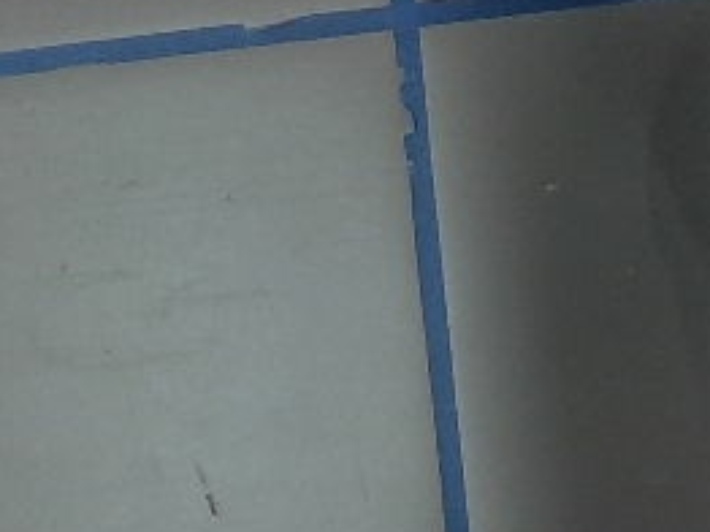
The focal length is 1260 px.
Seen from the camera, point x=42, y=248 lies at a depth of 20.4 in.
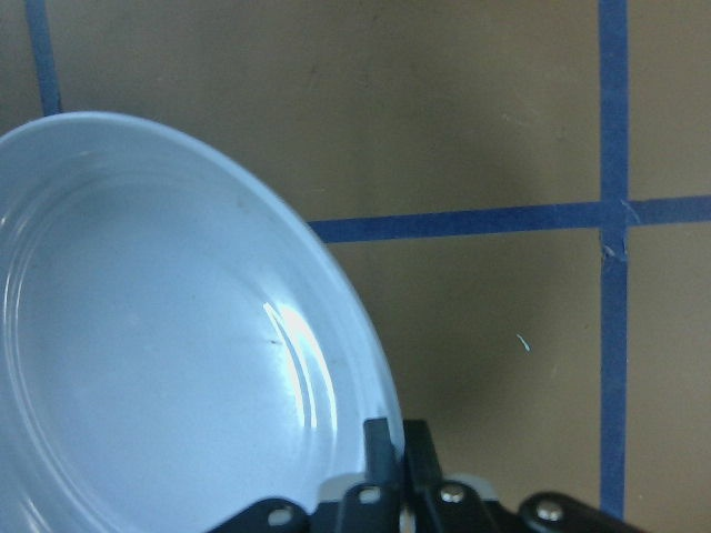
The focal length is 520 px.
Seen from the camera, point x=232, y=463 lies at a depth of 8.4 in.
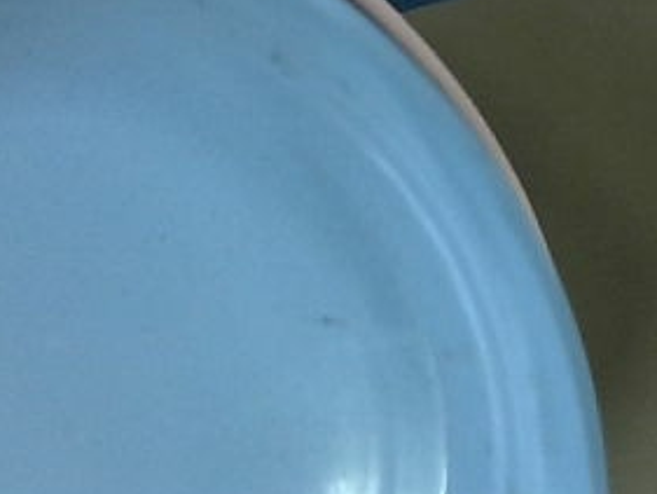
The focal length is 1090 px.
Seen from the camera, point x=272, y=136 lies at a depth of 7.7 in.
